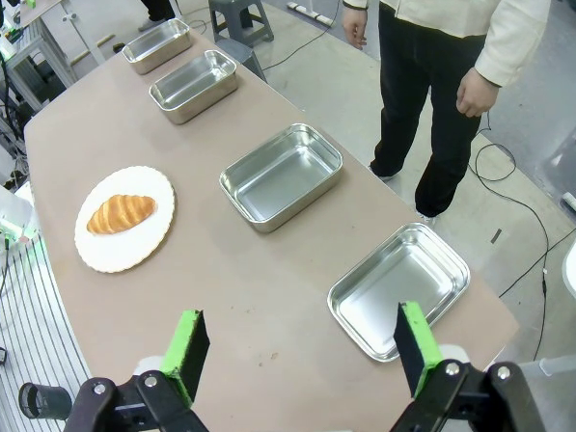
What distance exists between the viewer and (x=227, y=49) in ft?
5.046

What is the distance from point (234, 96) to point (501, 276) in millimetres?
1317

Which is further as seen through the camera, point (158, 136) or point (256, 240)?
point (158, 136)

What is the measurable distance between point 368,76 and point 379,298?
6.024 ft

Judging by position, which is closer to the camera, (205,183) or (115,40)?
(205,183)

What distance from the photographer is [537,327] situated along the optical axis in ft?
3.876

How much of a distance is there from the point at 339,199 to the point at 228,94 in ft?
1.172

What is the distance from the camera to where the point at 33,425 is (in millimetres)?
565

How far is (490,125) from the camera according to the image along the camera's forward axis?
1.693 m

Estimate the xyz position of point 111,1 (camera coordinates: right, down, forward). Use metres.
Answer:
(-1.989, -2.442, 3.060)

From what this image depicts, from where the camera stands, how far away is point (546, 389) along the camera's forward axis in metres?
1.034

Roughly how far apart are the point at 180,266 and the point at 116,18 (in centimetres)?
341.7

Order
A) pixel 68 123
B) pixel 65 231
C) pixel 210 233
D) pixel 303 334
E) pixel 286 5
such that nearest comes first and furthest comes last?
pixel 303 334 < pixel 210 233 < pixel 65 231 < pixel 68 123 < pixel 286 5

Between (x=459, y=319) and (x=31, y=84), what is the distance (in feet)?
9.003

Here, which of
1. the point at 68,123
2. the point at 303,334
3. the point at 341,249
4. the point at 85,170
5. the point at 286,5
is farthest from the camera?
the point at 286,5

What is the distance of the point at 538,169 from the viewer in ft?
4.987

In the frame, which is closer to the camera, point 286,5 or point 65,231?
point 65,231

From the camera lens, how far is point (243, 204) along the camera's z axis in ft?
1.944

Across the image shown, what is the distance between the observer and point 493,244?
1.390 metres

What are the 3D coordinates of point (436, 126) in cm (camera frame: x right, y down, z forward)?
(47.0, -28.2, 101.1)

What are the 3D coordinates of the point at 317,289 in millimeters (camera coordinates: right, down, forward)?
(45, 110, 509)

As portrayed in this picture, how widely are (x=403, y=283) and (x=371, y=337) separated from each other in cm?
9.2

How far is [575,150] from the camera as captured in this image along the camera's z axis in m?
1.531
